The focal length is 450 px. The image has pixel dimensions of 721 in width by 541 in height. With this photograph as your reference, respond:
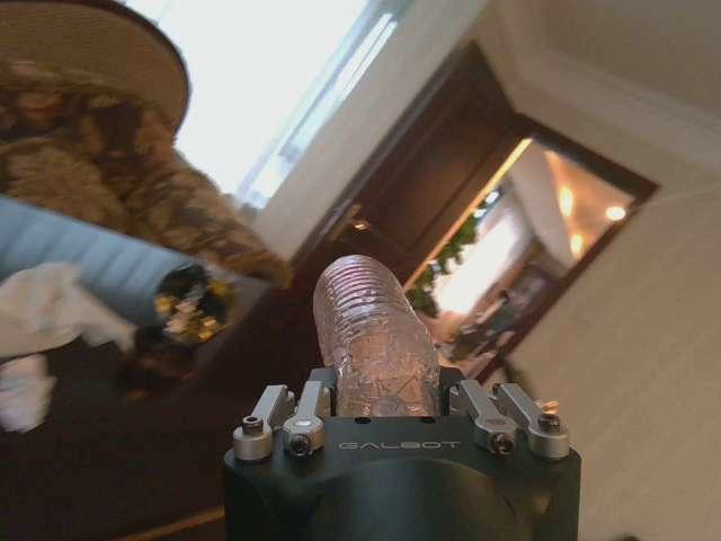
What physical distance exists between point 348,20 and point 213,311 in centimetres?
279.8

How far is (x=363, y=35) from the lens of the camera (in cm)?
292.5

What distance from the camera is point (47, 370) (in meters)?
0.369

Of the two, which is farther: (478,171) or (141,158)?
(478,171)

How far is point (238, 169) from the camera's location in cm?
293.0

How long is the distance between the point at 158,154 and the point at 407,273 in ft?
5.509

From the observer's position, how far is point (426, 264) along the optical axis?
2.883 meters

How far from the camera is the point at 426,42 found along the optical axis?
2.317m

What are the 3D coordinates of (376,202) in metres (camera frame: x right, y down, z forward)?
(0.081, -0.400, 2.393)

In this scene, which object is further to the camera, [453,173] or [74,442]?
[453,173]

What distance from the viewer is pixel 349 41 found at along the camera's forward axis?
2.885 meters

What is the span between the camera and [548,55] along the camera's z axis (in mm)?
2697

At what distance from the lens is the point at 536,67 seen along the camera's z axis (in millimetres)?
2753

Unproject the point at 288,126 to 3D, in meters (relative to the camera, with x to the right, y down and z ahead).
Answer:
(-0.491, -1.011, 2.991)

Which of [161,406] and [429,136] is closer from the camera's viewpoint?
[161,406]

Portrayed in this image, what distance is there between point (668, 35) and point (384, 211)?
1.525m

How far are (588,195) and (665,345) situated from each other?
976mm

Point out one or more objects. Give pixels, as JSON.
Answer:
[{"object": "bottle", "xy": [374, 336]}]
